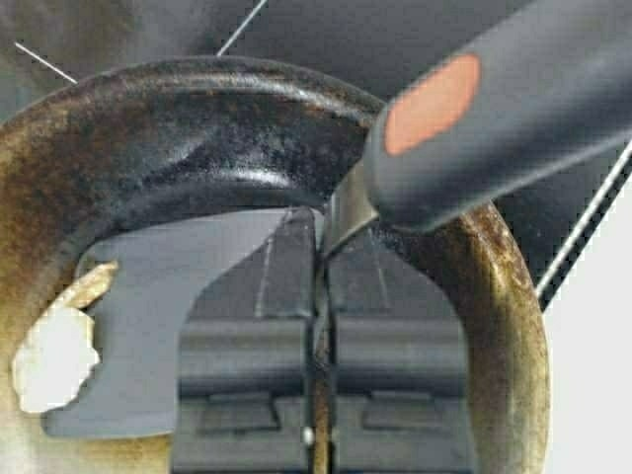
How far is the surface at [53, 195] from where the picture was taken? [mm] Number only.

235

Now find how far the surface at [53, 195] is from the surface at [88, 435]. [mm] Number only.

88

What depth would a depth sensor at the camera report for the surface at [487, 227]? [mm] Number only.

195

